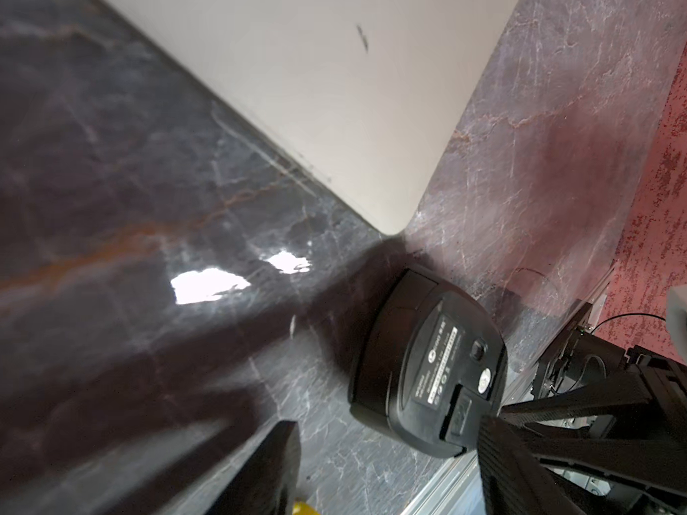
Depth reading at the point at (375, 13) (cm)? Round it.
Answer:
Roughly 7 cm
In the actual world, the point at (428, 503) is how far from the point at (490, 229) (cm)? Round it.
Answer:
Roughly 19 cm
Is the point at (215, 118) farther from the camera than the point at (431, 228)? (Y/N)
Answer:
N
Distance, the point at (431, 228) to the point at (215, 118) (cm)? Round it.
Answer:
Roughly 9 cm
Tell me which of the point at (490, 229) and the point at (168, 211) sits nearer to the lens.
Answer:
The point at (168, 211)
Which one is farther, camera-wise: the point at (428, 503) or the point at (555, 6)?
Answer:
The point at (428, 503)
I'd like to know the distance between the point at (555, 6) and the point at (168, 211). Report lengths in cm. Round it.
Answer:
Roughly 19 cm
